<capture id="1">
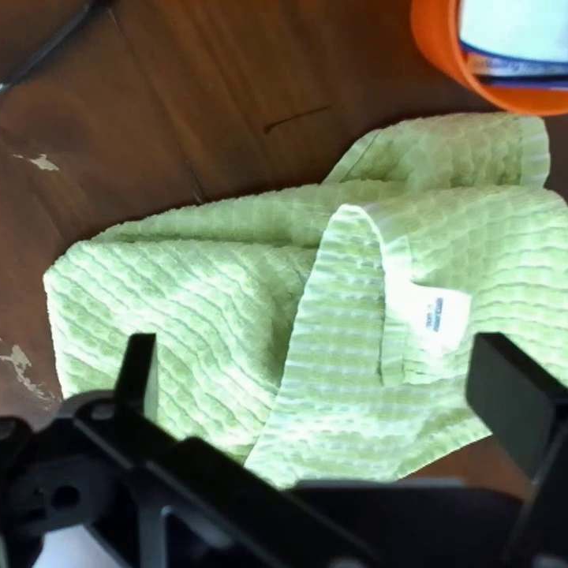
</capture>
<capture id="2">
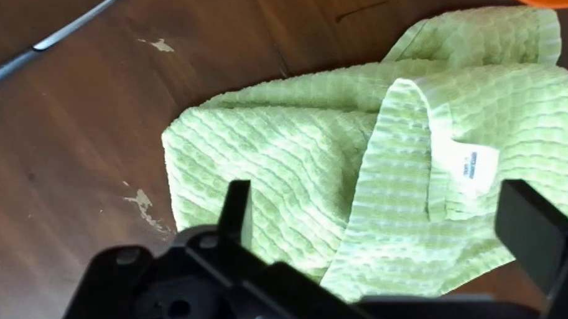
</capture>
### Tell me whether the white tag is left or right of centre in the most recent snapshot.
right

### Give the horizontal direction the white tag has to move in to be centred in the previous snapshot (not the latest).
left

